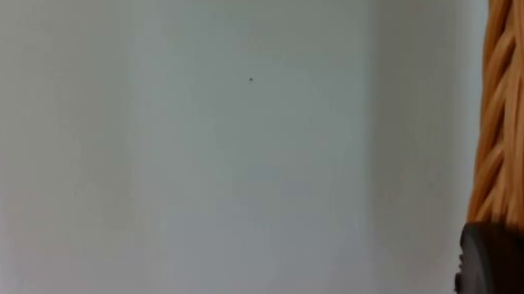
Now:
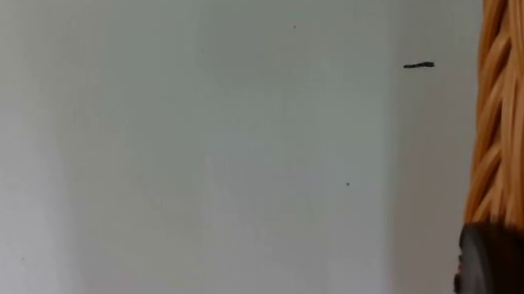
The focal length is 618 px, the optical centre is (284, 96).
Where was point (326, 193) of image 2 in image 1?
[231, 87]
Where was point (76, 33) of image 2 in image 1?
out of view
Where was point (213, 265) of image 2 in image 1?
[116, 154]
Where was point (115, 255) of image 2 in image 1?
[12, 139]
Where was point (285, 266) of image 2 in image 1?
[190, 157]
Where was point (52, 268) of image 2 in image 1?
out of view
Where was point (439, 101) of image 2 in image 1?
[345, 1]
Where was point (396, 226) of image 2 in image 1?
[300, 123]
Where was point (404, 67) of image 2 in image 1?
out of view
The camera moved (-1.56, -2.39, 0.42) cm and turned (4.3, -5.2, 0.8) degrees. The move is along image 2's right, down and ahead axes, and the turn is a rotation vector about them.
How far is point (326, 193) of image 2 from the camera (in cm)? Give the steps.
Match in image 1: (231, 87)
Lens distortion: small
With the camera's turn undone = (231, 87) rotated by (-4.3, 5.2, -0.8) degrees = (287, 134)
Shift in y = 134 - 193 = -59 px
Pixels from centre = 134 - 96 = 38 px
Depth = (focal length · move down - pixels from centre · move ahead) / shift = (618 · (-2.39) - 38 · 0.42) / (-59) = (-1477.02 - 15.96) / (-59) = -1492.98 / (-59) = 25.3 cm
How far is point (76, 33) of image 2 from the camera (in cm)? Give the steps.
Match in image 1: out of view, so can't triangulate
Depth ≈ 21.1 cm
